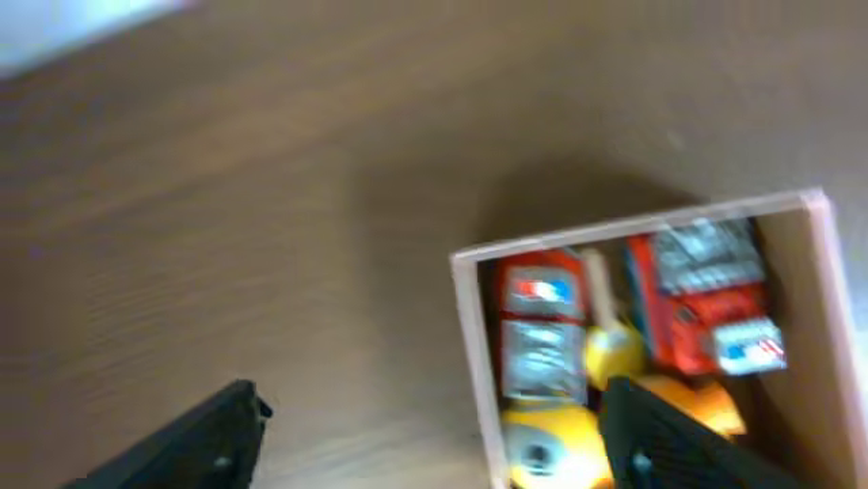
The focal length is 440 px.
Input: Operator question: is the toys at (699, 306) on the right of the gripper? Return a boolean.
Output: true
Input: Determine the axial distance between the fingertips and the toys at (699, 306).
Output: roughly 0.152 m
